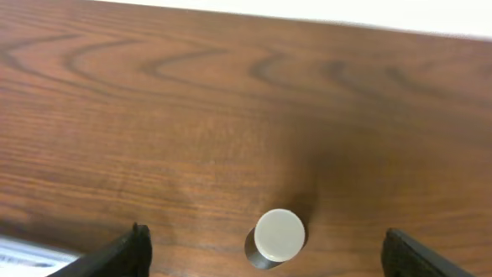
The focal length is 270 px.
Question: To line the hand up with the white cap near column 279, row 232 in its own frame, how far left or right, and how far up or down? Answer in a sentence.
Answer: The alignment correction needed for the white cap near column 279, row 232 in the gripper frame is 0.3 in to the right and 1.6 in down.

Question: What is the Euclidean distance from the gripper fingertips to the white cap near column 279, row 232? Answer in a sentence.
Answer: The white cap near column 279, row 232 lies roughly 2.6 in from the fingertips.

